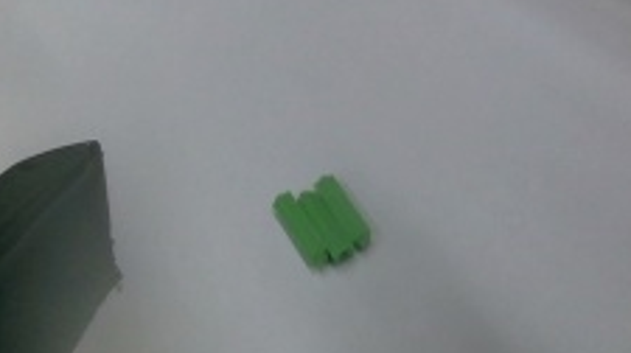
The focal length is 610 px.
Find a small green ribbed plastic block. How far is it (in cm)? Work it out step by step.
Position in the image: (323, 219)
Endpoints: (293, 239), (352, 202)
Size in pixels = sqrt((352 - 293)**2 + (239 - 202)**2) = 70 px
Actual size ~ 2.1 cm
Depth = focal length * actual size / size in pixels = 610 * 2.1 / 70 = 18.3 cm
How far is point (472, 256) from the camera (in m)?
0.174
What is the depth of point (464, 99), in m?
0.209
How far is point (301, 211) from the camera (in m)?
0.188
